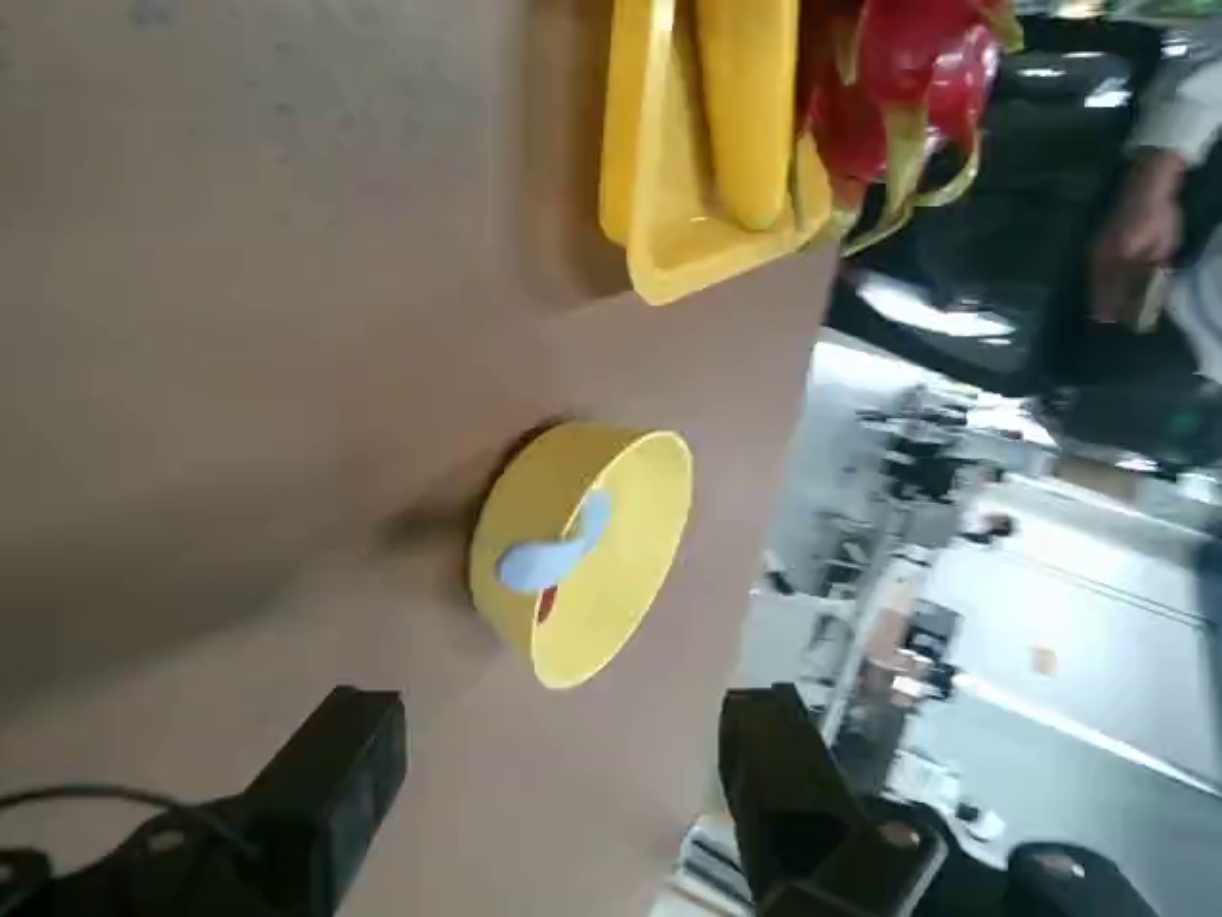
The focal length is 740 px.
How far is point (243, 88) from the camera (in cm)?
16.5
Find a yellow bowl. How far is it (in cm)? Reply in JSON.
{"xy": [569, 629], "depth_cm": 33.7}
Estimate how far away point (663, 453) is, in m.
0.33
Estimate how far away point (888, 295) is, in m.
1.22
